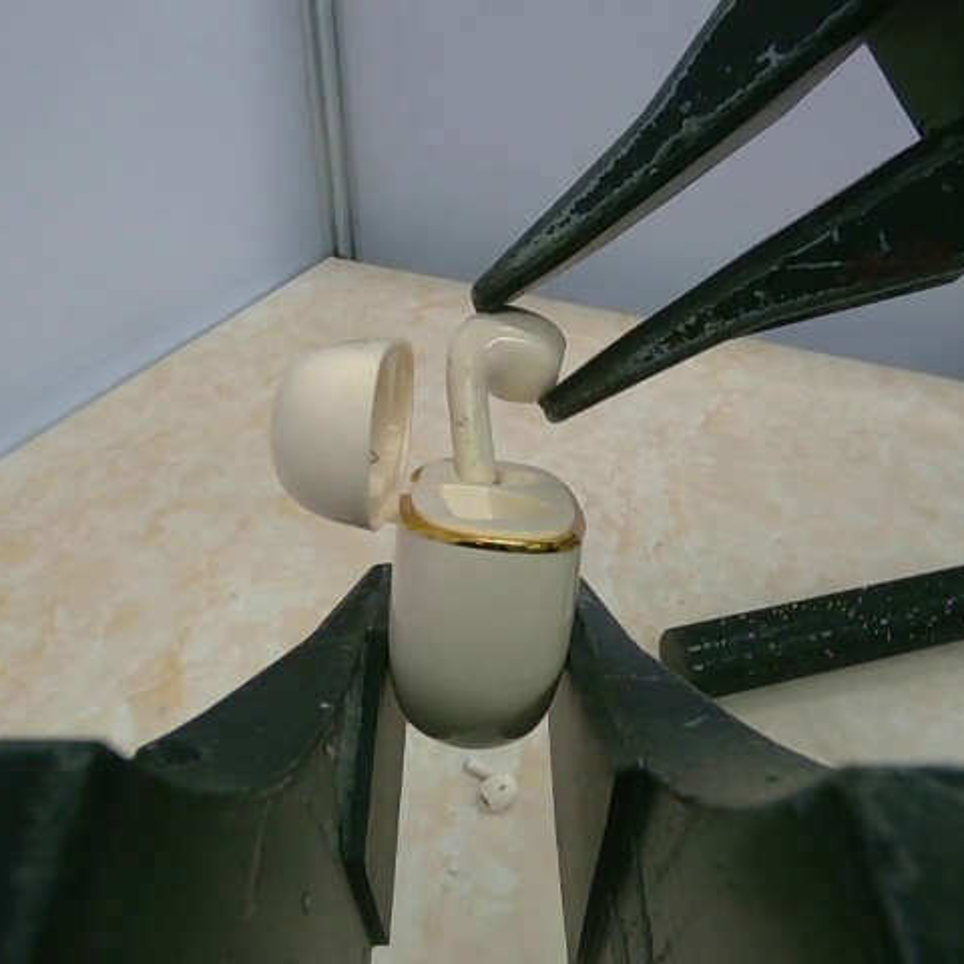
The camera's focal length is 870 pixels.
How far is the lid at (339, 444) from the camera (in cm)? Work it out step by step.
Actual size ≈ 2.0 cm
Opposite edges: (335, 521), (345, 344)
Size in the image = √((345 - 335)² + (521 - 344)²) = 177 px
Depth = focal length × actual size / size in the image = 870 × 2.0 / 177 = 9.8 cm
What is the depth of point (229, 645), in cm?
47.8
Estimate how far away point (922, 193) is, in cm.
10.0
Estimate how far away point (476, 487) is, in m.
0.107
